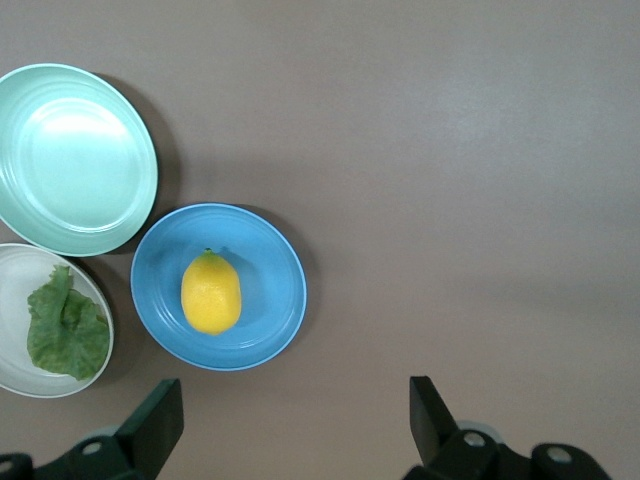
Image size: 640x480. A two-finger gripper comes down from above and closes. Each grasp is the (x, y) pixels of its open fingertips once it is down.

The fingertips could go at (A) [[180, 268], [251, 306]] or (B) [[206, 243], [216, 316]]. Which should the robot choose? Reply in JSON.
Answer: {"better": "A", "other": "finger_hits_object"}

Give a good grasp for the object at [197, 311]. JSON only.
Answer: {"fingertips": [[182, 263], [245, 319]]}

